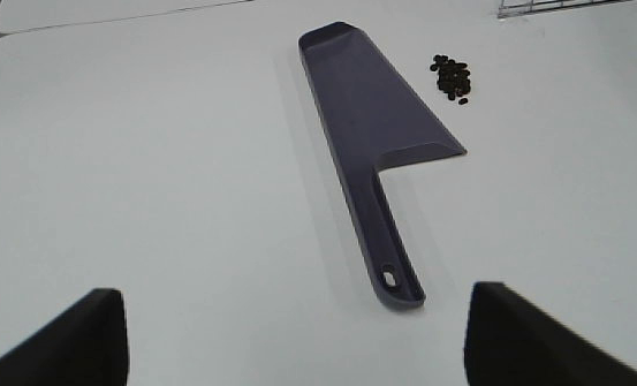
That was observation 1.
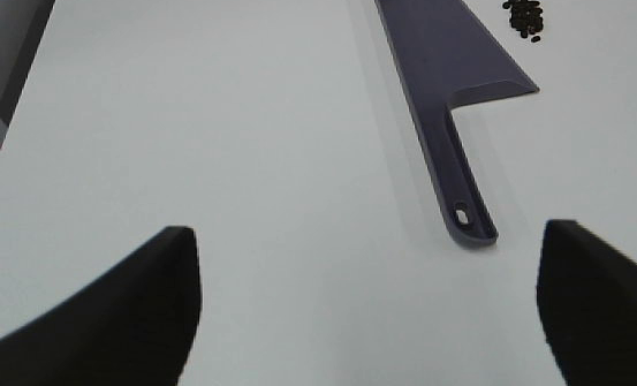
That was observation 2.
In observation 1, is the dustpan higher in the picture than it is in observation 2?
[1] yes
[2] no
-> 2
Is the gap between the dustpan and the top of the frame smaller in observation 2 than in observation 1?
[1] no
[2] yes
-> 2
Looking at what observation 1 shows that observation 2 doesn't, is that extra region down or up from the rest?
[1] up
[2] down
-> 1
